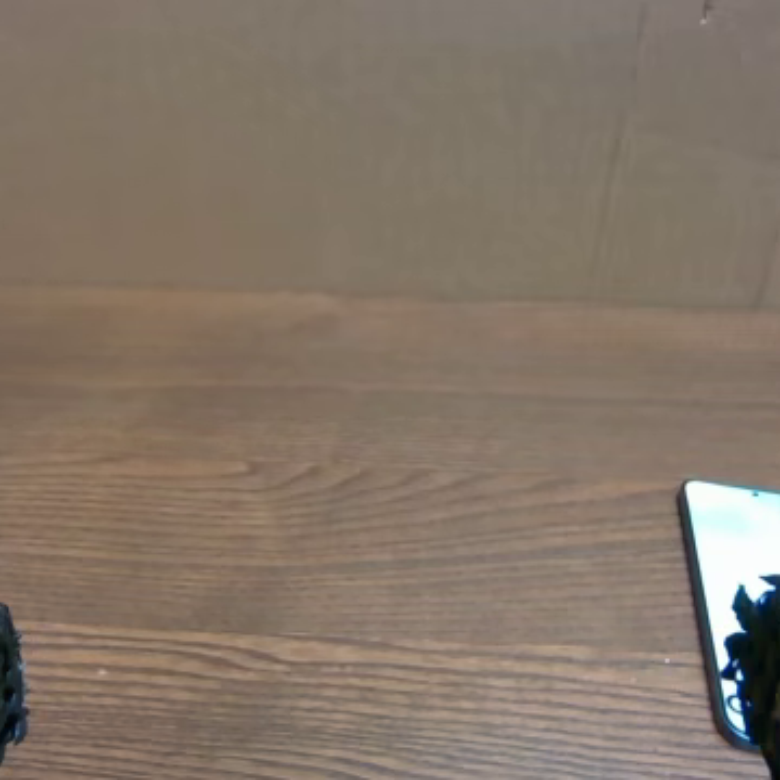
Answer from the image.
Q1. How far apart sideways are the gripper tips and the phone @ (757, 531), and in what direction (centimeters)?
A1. 19.7 cm to the right.

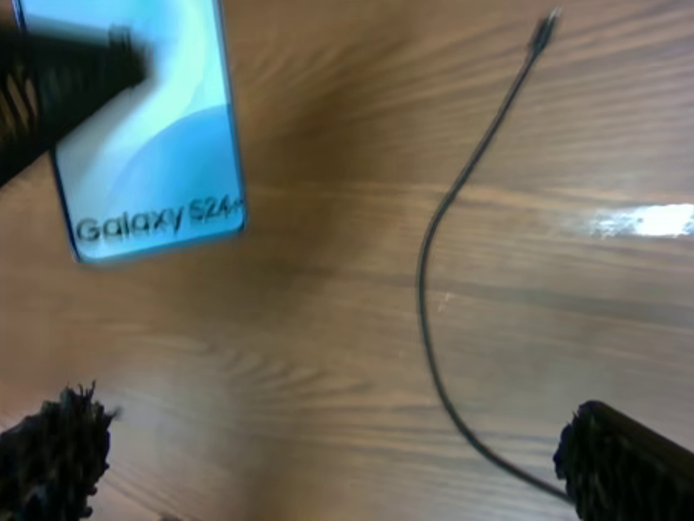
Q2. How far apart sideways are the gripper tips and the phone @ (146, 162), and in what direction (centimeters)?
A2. 8.2 cm to the left.

